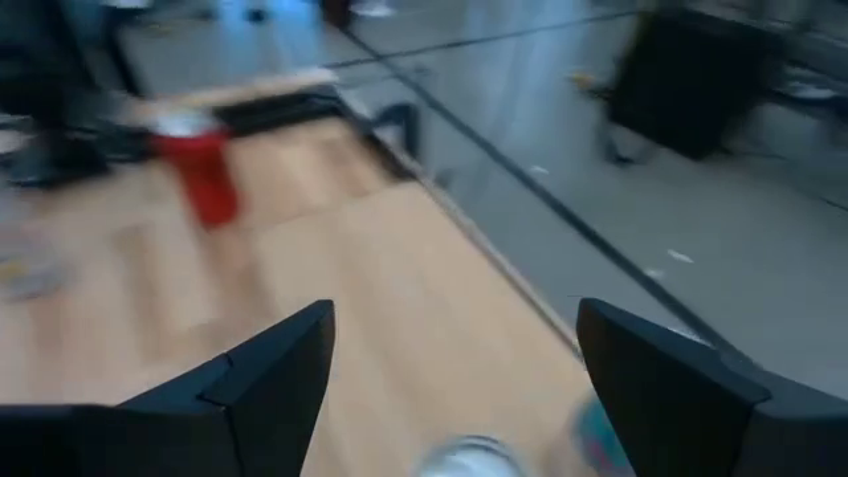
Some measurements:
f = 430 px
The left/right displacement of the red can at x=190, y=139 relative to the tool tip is 9.4 in to the left.
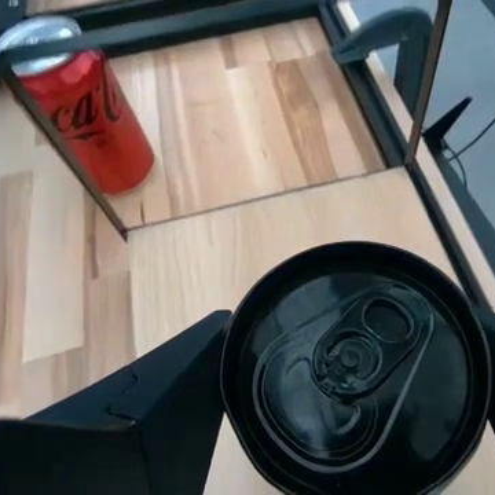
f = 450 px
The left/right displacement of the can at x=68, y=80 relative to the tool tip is 6.5 in to the left.
